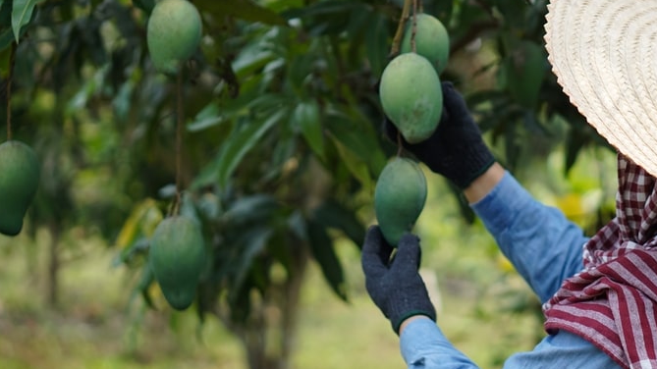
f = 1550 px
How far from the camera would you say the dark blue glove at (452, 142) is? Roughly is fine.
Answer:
about 206 cm
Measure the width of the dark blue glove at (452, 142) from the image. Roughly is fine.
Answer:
about 9 cm
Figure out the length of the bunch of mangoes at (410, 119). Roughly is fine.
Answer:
about 28 cm
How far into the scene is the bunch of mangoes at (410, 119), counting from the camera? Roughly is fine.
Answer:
about 179 cm
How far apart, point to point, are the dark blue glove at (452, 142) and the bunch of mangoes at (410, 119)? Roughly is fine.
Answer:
about 27 cm
